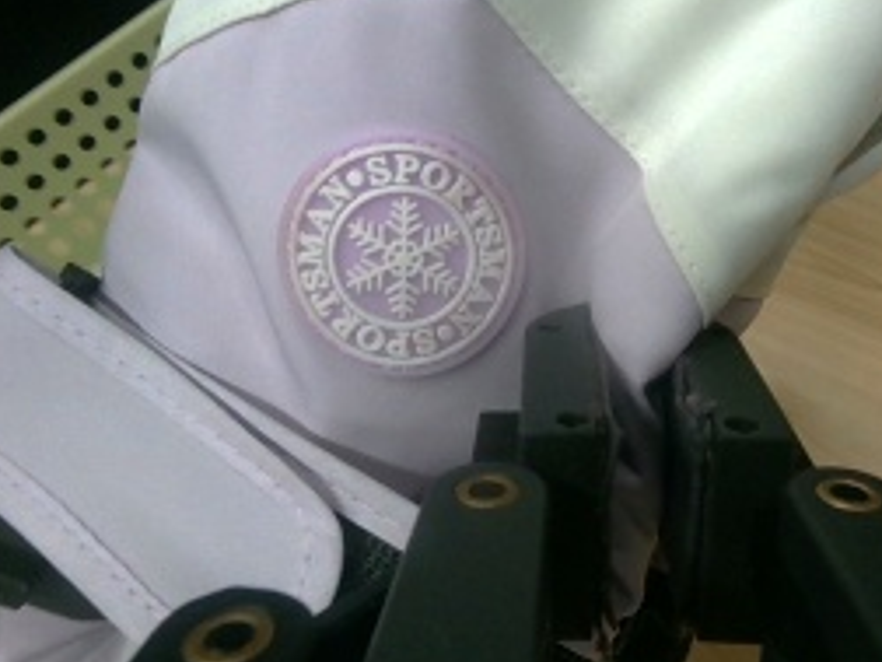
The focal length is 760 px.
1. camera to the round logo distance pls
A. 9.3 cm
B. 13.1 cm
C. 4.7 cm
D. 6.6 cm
A.
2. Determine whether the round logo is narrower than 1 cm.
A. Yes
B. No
B.
